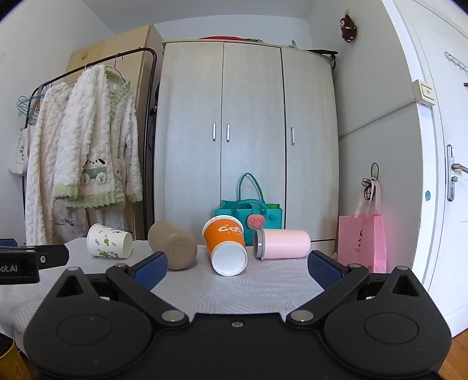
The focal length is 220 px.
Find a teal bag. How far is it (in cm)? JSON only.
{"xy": [239, 209], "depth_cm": 93.4}
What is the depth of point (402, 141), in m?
0.64
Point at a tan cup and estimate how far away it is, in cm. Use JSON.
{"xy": [168, 238], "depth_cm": 34.3}
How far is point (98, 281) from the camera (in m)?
0.07
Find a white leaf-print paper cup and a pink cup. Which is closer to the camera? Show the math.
White leaf-print paper cup: pixel (104, 242), depth: about 35.3 cm
Pink cup: pixel (270, 243), depth: about 41.2 cm
Compare the depths: 35.3 < 41.2
Closer: white leaf-print paper cup
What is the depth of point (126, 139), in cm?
94.1
